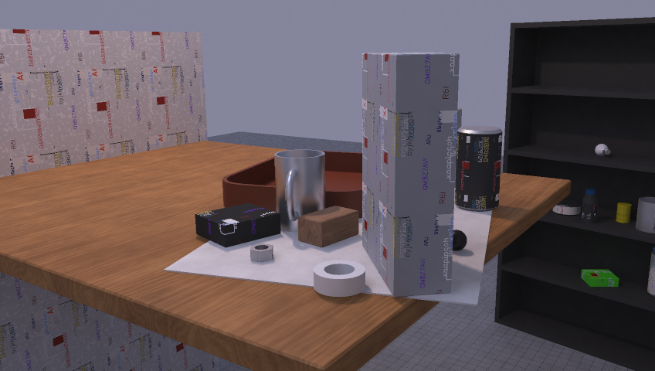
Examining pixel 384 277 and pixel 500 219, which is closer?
pixel 384 277

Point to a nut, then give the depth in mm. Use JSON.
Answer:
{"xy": [261, 253], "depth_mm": 688}

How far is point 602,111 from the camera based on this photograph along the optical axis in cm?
187.9

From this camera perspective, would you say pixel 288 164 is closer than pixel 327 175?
Yes

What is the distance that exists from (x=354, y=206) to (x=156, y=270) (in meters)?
0.304

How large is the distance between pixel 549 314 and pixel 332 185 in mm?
1405

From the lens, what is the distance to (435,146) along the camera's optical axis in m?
0.560

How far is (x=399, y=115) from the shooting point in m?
0.548

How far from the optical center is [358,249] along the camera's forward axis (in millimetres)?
731

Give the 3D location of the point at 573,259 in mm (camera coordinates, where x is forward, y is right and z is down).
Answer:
(2028, 842, 252)

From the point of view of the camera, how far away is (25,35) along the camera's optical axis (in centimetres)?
119.9

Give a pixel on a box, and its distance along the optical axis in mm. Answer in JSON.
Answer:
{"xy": [237, 224], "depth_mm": 749}

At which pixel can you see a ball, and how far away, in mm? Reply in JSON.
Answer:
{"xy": [459, 240], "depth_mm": 707}

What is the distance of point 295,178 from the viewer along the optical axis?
785mm

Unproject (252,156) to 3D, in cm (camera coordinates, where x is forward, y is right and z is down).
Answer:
(138.2, -17.6, -6.8)

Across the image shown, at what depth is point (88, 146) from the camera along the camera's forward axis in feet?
4.410

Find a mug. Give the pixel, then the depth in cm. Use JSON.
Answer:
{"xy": [299, 185], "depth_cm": 78.7}

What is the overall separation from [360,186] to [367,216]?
345mm

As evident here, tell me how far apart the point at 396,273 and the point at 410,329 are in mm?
1556

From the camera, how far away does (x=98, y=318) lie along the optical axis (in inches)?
55.92

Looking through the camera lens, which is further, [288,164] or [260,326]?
[288,164]
